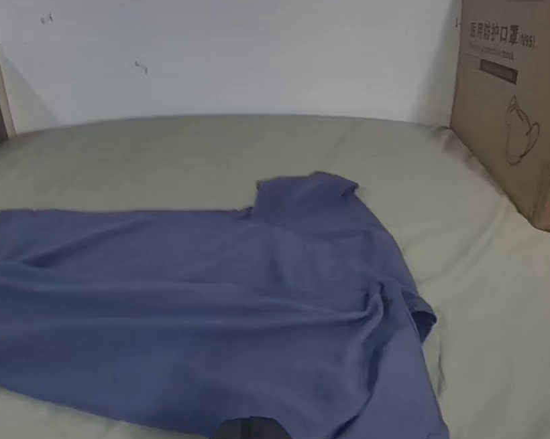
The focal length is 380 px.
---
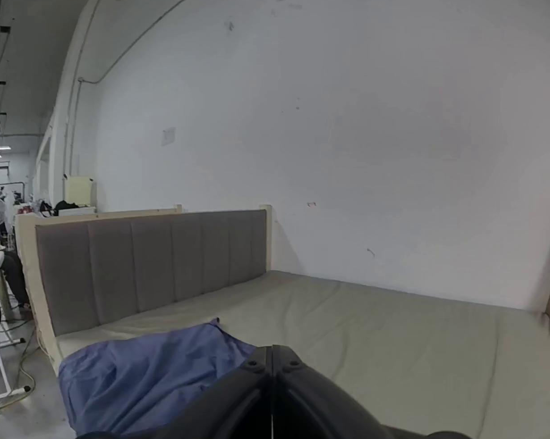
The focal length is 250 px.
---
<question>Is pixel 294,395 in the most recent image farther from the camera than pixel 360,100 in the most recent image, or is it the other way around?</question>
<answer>Pixel 360,100 in the most recent image.</answer>
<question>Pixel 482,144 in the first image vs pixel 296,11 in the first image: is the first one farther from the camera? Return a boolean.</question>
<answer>False</answer>
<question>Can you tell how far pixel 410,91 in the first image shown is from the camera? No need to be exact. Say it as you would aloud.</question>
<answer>One hundred two centimetres.</answer>
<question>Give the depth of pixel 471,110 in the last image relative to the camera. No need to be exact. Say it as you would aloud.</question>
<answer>Eighty-five centimetres.</answer>
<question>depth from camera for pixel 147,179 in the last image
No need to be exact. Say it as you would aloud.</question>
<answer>Two hundred twenty-six centimetres.</answer>
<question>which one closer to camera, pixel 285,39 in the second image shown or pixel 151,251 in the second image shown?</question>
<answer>Pixel 151,251 in the second image shown.</answer>
